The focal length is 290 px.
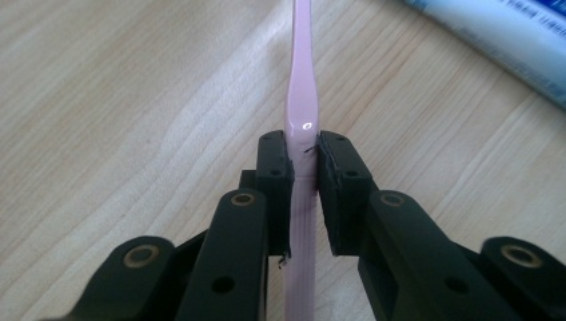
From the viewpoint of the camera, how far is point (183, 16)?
152 millimetres

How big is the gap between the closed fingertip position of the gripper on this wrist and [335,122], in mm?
56

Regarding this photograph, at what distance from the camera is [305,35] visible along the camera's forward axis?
109mm

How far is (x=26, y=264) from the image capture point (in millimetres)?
144

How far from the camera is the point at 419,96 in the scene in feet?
0.54

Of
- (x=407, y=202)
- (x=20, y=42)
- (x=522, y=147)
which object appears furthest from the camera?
(x=522, y=147)

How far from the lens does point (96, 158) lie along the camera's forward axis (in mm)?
147

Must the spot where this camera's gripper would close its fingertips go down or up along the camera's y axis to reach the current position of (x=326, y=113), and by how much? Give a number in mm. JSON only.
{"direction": "up", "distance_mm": 28}

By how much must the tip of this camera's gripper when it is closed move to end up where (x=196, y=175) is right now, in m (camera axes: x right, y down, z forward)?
(-0.055, 0.006, 0.040)

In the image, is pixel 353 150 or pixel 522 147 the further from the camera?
pixel 522 147

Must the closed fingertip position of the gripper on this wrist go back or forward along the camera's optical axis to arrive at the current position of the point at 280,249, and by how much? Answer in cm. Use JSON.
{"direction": "back", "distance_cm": 2.6}

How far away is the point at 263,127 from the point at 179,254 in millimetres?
98

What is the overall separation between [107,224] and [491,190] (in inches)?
8.35

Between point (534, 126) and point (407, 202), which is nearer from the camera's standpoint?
point (407, 202)

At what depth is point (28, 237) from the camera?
144mm

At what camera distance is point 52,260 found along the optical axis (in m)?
0.14

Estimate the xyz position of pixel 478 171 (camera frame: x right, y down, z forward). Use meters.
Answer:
(0.113, 0.006, 0.166)

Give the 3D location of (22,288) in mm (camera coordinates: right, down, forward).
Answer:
(-130, 63, 143)

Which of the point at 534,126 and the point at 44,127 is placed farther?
the point at 534,126

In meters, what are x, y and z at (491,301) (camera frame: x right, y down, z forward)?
(0.035, 0.024, 0.048)

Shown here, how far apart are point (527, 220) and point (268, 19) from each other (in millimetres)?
188

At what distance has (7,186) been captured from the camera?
0.14 metres

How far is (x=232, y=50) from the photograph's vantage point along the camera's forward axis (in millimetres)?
154

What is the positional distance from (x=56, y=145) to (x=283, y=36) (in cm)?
13.0

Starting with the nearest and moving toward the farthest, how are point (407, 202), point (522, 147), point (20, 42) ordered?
point (407, 202) → point (20, 42) → point (522, 147)

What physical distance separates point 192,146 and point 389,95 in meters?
0.11

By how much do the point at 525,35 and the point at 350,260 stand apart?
0.14 metres
